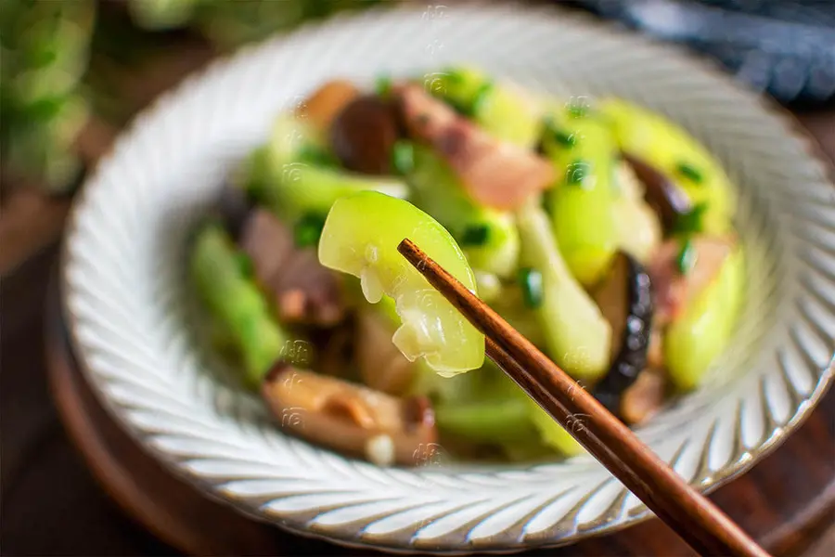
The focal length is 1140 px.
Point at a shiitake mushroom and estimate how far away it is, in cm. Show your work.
Pixel: (630, 324)
Edges: (619, 415), (630, 257)
Size in the image = √((630 − 619)² + (415 − 257)²) = 158 px
True size ≈ 4.3 cm
Distance = focal length × true size ÷ size in the image = 1140 × 4.3 ÷ 158 = 31.0 cm
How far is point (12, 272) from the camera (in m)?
0.38
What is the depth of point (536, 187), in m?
0.34
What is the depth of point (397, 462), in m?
0.31
